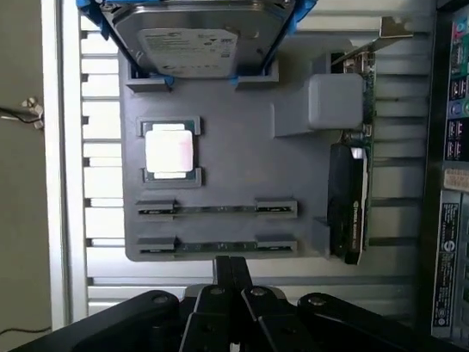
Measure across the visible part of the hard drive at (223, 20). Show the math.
Real size ≈ 11.2 cm
Edge pixels: (92, 20), (299, 20)
Size in pixels = 299 - 92 = 207 px
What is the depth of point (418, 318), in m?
0.324
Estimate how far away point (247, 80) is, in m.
0.277
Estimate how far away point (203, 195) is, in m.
0.321
